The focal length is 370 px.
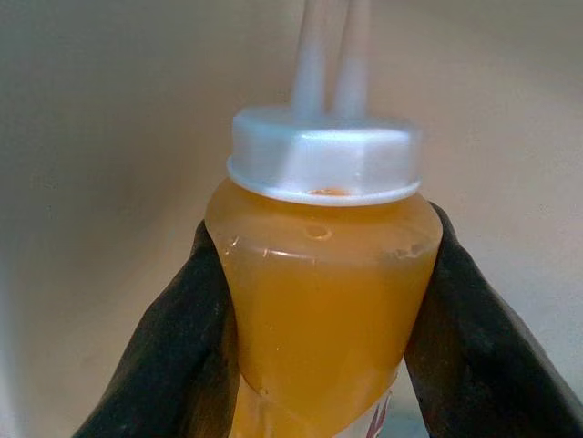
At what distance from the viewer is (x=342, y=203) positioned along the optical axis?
6.7 centimetres

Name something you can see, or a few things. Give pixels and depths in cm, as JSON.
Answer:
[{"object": "orange sauce bottle", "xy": [326, 301], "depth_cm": 6.1}]

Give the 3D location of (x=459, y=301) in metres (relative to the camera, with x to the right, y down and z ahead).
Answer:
(0.029, 0.014, 0.062)

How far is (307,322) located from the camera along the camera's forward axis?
0.207 feet

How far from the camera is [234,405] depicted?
0.245 feet

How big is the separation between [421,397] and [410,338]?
11 mm

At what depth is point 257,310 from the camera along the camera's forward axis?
0.210ft

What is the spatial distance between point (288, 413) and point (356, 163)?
54 millimetres

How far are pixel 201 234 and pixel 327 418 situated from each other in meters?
0.048

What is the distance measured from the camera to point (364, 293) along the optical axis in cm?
6.2

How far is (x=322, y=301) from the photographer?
0.061 metres

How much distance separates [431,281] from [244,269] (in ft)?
0.115

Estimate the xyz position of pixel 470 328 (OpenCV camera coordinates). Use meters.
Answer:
(0.029, 0.018, 0.059)

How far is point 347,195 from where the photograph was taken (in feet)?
0.213

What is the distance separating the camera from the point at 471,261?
0.070 metres
